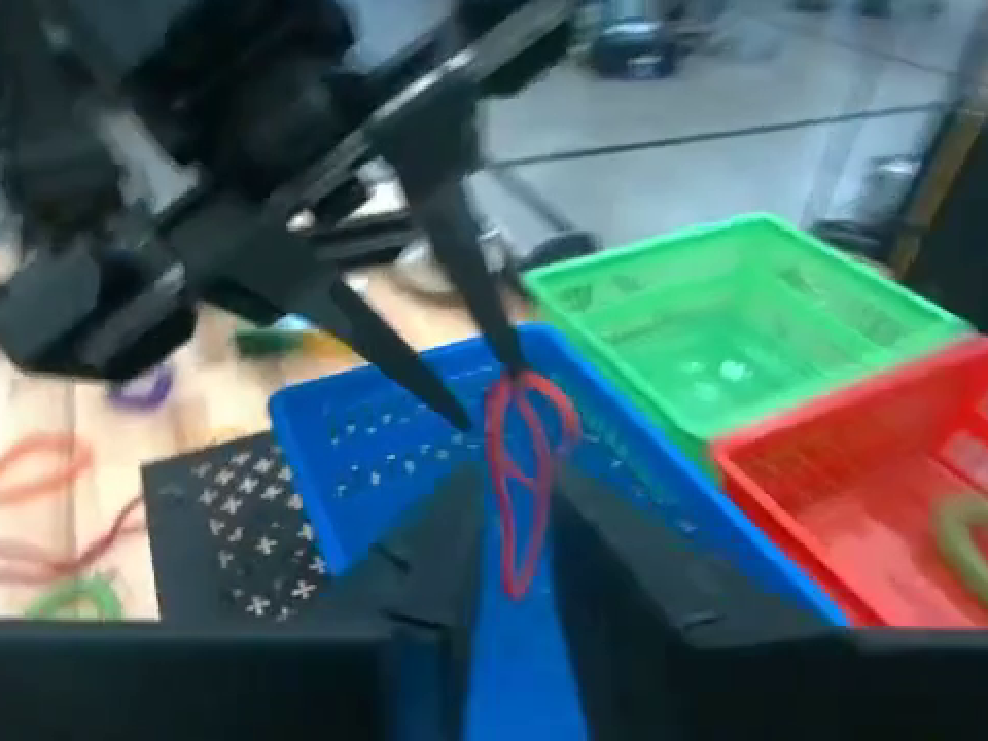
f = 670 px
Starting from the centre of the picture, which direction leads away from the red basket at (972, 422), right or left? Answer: left
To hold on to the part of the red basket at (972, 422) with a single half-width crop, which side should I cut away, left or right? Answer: left
